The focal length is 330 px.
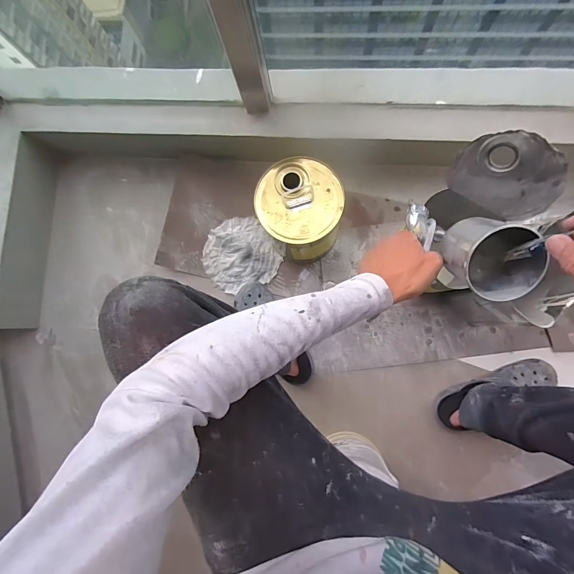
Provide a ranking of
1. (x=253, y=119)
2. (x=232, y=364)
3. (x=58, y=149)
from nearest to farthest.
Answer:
(x=232, y=364)
(x=253, y=119)
(x=58, y=149)

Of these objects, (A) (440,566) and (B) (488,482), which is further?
(B) (488,482)

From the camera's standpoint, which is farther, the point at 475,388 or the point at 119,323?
the point at 475,388

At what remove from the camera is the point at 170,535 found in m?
0.628

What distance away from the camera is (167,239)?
2.598 feet

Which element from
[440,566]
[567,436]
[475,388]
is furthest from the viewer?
[475,388]

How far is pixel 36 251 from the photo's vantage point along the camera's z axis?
0.817m

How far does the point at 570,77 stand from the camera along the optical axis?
0.627 metres

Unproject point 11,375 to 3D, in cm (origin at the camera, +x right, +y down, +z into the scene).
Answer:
(-67.0, 21.5, 80.0)

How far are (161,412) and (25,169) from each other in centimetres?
84.6

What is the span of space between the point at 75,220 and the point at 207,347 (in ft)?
2.569

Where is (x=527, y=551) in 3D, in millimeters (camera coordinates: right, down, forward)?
(246, 271, 337)

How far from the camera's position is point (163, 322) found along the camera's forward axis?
325 mm

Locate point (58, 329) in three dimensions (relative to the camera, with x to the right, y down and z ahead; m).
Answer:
(-0.576, 0.106, 0.828)

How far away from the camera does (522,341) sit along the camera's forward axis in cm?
72.4

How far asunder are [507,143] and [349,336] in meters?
0.464

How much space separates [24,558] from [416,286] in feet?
1.174

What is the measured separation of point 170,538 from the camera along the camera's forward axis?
62.5cm

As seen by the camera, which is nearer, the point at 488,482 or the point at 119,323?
the point at 119,323

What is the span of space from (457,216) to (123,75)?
0.805 m

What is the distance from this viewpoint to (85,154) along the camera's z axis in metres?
0.827

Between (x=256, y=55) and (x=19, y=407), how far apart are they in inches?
37.33

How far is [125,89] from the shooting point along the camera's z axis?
736 millimetres
